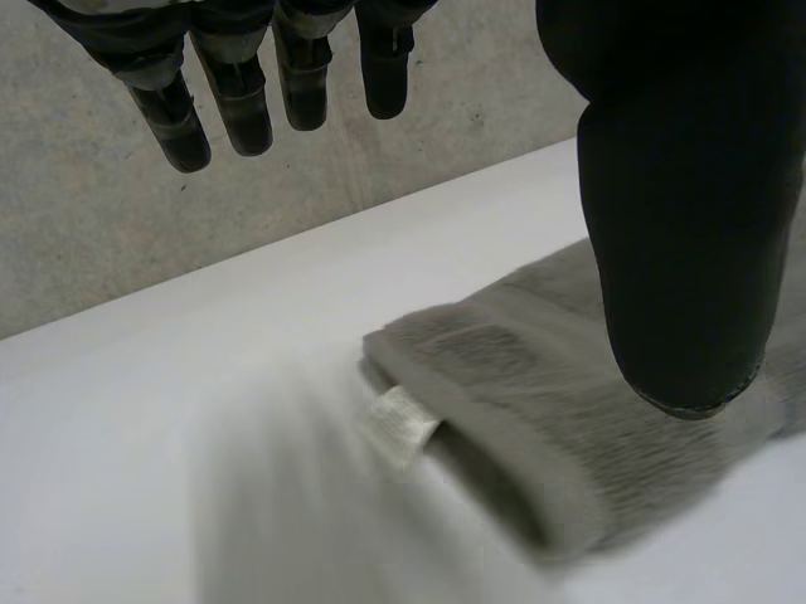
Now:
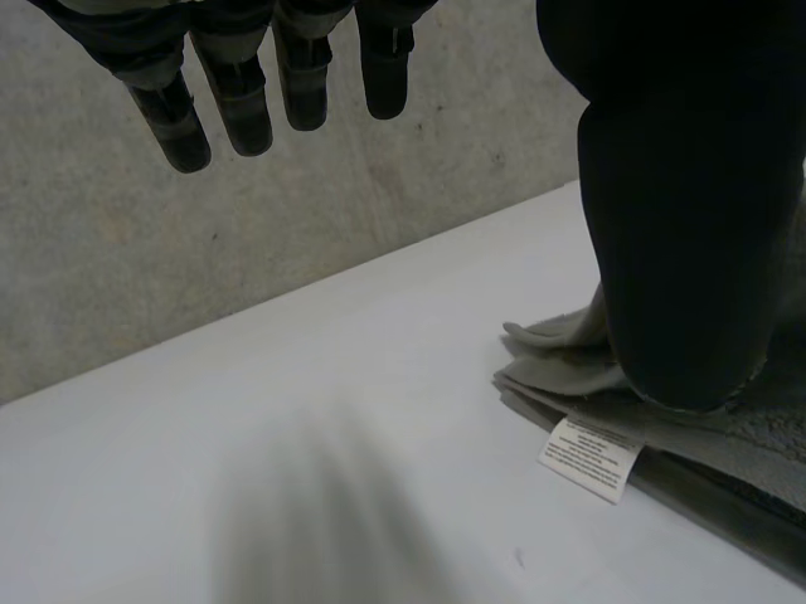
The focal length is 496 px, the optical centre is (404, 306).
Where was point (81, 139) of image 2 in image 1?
[36, 76]
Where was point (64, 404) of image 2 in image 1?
[25, 353]
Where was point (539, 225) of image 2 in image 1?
[515, 186]
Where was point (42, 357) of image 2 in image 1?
[1, 307]
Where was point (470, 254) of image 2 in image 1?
[444, 212]
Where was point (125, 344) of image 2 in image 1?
[90, 295]
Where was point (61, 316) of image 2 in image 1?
[20, 264]
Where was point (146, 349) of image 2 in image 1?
[112, 301]
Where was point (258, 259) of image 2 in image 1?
[229, 213]
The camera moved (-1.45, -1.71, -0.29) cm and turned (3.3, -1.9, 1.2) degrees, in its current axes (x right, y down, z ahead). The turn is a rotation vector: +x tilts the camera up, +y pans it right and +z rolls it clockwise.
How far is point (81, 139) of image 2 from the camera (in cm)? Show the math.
Same point in image 1: (36, 76)
Lens distortion: small
Without the rotation = (36, 76) rotated by (-3.3, 1.9, -1.2) degrees = (65, 122)
Parallax in y = 122 - 139 = -17 px
Pixels from centre = 122 - 306 = -184 px
Depth = (focal length * move down - pixels from centre * move ahead) / parallax = (496 * (-1.71) - (-184) * (-0.29)) / (-17) = (-848.16 - 53.36) / (-17) = -901.52 / (-17) = 53.0 cm
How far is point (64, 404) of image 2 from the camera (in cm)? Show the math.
Same point in image 1: (25, 353)
Lens distortion: small
Without the rotation = (25, 353) rotated by (-3.3, 1.9, -1.2) degrees = (49, 388)
Parallax in y = 388 - 404 = -16 px
Pixels from centre = 388 - 306 = 82 px
Depth = (focal length * move down - pixels from centre * move ahead) / parallax = (496 * (-1.71) - 82 * (-0.29)) / (-16) = (-848.16 - (-23.78)) / (-16) = -824.38 / (-16) = 51.5 cm
